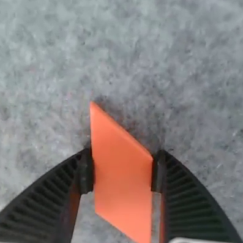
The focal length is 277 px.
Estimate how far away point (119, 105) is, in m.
0.118
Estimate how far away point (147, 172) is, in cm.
11.6
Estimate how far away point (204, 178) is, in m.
0.132
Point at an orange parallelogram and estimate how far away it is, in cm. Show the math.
Pixel: (121, 174)
Endpoints: (94, 177), (151, 174)
Size in the image = √((151 - 94)² + (177 - 174)²) = 57 px
Actual size ≈ 2.4 cm
Depth = focal length × actual size / size in the image = 277 × 2.4 / 57 = 11.7 cm
